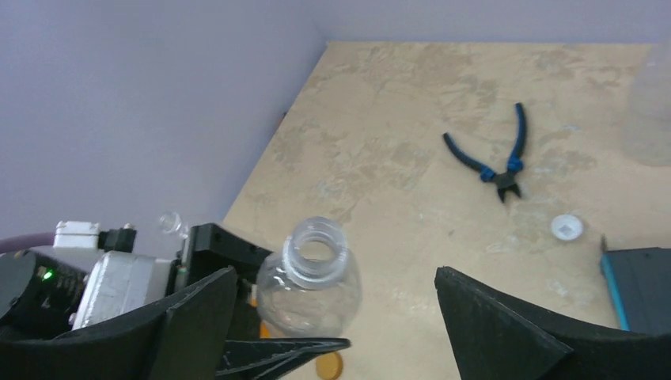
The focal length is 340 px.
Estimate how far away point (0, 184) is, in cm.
51.2
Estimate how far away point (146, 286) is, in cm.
18.1
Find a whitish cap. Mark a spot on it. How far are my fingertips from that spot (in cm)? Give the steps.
Where the fingertips would meet: pixel (336, 279), depth ≈ 14.6 cm
Whitish cap: pixel (566, 227), depth ≈ 40.5 cm
Forward = object depth - fingertip depth = 40.5 - 14.6 = 25.9 cm
Right of the fingertips ≈ 27.1 cm
Down from the fingertips ≈ 0.4 cm
Distance = sqrt(forward^2 + right^2 + down^2) = sqrt(25.9^2 + 27.1^2 + 0.4^2) = 37.5 cm
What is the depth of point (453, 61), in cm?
60.3
